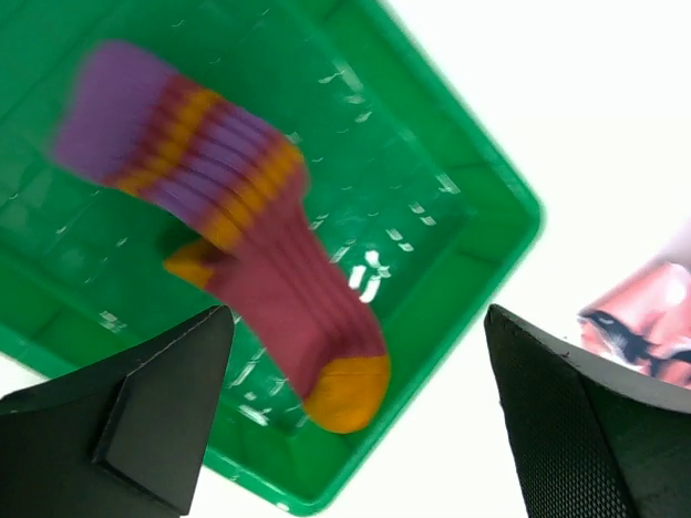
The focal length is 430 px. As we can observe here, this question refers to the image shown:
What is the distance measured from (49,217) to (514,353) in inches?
9.61

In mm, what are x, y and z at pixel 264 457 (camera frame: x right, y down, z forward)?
(-49, 120, 259)

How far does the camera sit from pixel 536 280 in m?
0.359

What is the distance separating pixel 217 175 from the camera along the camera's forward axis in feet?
0.741

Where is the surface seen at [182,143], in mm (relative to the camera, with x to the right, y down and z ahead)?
(-84, -60, 224)

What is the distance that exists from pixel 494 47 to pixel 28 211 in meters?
0.317

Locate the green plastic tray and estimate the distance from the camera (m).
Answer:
[480,188], 0.291 m

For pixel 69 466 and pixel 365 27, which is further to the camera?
pixel 365 27

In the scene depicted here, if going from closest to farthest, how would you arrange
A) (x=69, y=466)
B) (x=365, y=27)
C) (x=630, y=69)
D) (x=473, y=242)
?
(x=69, y=466)
(x=365, y=27)
(x=473, y=242)
(x=630, y=69)

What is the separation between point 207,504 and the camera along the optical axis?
0.297 metres

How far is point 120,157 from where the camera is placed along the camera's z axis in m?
0.222

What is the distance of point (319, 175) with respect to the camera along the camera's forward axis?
11.12 inches

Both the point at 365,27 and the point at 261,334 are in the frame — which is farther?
the point at 261,334

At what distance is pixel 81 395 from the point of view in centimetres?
7.5

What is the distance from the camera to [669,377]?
42.9cm

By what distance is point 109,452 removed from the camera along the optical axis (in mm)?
79

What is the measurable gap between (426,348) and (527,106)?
0.202m

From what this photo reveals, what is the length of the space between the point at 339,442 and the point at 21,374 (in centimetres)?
19.0
